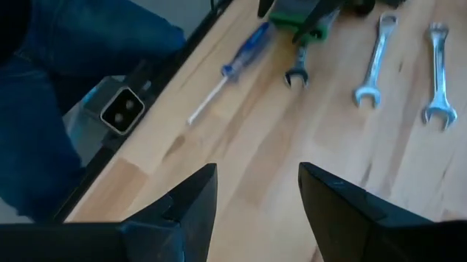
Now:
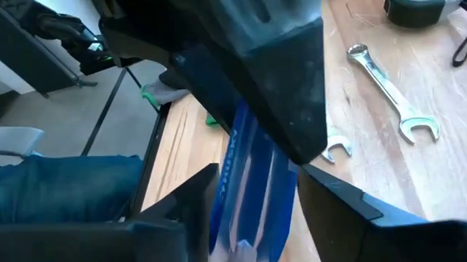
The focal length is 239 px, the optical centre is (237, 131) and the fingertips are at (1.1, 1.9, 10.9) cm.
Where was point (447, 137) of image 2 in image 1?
[453, 132]
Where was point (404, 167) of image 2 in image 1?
[407, 135]
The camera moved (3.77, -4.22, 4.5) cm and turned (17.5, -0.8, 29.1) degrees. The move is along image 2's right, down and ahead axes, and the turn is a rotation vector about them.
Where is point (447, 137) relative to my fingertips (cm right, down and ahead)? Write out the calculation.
Match in image 1: (453, 132)
Lens distortion: small
With the camera's turn undone = (453, 132) rotated by (-17.5, 0.8, -29.1) degrees = (446, 96)
Shift in y = 96 − 137 = -41 px
Pixels from centre = 96 − 131 = -35 px
Depth = (focal length × move down − pixels from centre × move ahead) / shift = (239 × (-4.22) − (-35) × 4.5) / (-41) = (-1008.58 − (-157.5)) / (-41) = -851.08 / (-41) = 20.8 cm
Right of the camera ≈ 18.5 cm
Down from the camera ≈ 0.5 cm
From the fingertips = (right, down, depth) − fingertips = (18.5, 0.5, 20.8) − (1.1, 1.9, 10.9) = (17.4, -1.4, 9.9) cm
Between the fingers? no
